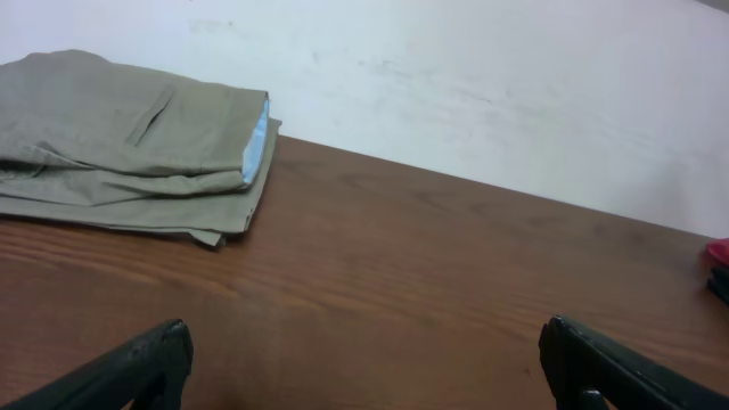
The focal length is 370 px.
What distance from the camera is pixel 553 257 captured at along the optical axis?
1.665 feet

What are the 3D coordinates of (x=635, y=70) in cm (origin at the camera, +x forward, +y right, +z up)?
(56.5, 41.3, 21.0)

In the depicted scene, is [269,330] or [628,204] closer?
[269,330]

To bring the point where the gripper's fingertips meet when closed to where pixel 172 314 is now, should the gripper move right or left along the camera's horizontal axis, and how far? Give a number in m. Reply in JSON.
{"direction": "left", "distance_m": 0.145}

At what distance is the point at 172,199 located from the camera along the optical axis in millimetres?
352

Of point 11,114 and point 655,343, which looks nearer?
point 11,114

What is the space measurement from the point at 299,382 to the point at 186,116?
0.360 meters

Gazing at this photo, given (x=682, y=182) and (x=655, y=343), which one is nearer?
(x=655, y=343)

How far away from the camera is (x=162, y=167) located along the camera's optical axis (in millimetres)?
378

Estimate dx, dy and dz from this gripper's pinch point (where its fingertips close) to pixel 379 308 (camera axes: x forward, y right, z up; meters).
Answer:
(0.244, 0.012, -0.060)

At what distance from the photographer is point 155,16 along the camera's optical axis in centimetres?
49.5

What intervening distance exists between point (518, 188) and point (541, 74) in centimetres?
20.0

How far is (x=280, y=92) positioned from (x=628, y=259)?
594 millimetres

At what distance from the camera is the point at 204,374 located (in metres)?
0.245

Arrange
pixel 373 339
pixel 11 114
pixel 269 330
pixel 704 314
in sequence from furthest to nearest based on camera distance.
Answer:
pixel 704 314 > pixel 11 114 > pixel 373 339 > pixel 269 330

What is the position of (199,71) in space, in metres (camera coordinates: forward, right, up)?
(0.535, -0.245, 0.196)

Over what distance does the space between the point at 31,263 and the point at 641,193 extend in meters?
0.873

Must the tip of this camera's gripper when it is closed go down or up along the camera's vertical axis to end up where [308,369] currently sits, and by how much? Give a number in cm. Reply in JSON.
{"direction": "down", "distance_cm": 8.6}

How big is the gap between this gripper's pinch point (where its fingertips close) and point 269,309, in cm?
22.9

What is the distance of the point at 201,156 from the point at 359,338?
0.267m

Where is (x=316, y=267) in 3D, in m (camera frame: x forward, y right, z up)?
(0.361, -0.050, -0.060)

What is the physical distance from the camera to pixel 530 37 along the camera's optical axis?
1.746 ft

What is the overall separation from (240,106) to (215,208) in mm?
177

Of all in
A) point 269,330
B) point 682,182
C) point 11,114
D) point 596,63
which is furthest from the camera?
point 682,182

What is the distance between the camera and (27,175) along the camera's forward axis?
0.323 meters

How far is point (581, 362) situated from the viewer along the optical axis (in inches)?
3.09

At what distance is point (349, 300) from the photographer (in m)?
0.337
